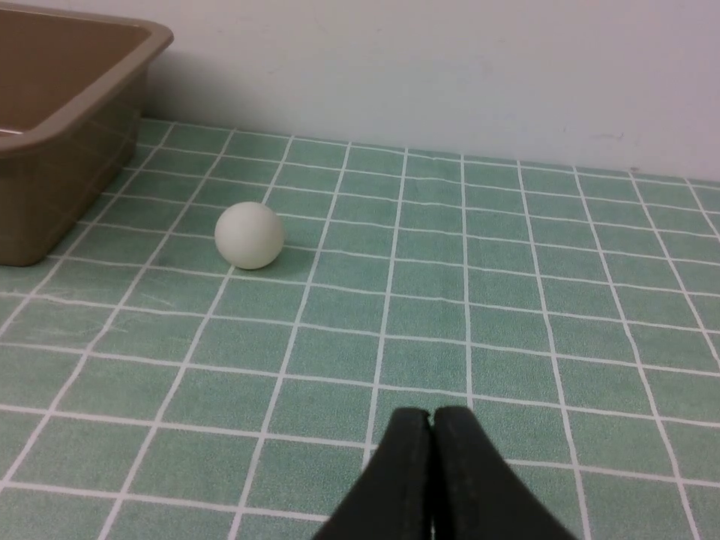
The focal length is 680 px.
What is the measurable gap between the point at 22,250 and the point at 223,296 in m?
0.114

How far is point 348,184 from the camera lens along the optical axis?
1.738ft

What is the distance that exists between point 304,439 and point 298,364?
5.2 centimetres

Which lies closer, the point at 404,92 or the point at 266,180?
the point at 266,180

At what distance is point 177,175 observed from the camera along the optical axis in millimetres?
521

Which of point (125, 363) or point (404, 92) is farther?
point (404, 92)

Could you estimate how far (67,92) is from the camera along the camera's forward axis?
0.531m

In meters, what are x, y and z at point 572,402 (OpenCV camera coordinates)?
(0.110, 0.068, 0.343)

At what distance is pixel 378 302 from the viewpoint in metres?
0.405

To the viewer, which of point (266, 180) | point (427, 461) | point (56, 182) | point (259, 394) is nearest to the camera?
point (427, 461)

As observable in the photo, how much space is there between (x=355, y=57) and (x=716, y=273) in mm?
321

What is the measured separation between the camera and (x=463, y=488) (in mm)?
86

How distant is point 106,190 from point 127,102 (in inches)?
2.47

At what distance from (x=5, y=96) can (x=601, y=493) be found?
0.498m

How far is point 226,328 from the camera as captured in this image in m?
0.377

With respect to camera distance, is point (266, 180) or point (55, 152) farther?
point (266, 180)

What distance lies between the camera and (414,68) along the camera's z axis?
0.556m

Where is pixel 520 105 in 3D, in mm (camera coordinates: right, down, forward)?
(134, -138, 562)

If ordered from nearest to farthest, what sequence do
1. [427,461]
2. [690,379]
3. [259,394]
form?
[427,461] < [259,394] < [690,379]

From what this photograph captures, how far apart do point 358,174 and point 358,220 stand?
2.89 inches

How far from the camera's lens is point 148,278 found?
411 millimetres

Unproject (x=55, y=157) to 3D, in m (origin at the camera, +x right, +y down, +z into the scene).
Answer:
(-0.167, -0.062, 0.392)

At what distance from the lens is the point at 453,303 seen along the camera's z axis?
0.410m
